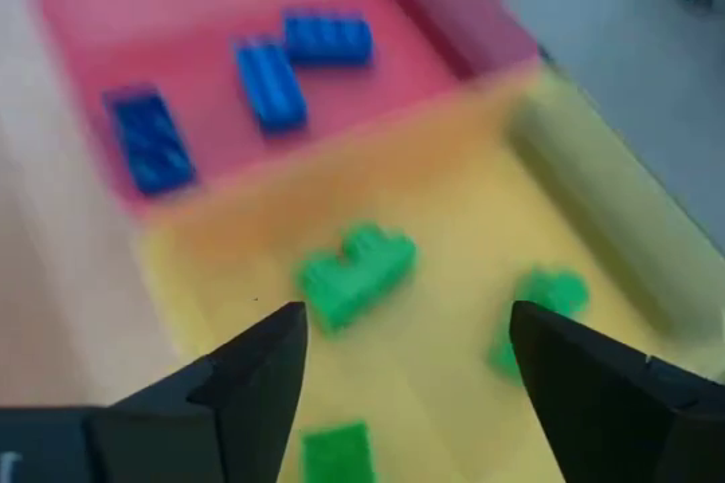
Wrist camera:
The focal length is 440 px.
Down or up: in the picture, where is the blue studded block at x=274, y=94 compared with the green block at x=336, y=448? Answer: Up
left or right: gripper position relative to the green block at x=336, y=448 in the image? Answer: Right
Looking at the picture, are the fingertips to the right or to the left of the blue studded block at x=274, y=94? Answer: Right
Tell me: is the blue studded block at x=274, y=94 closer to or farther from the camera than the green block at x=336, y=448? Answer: Farther
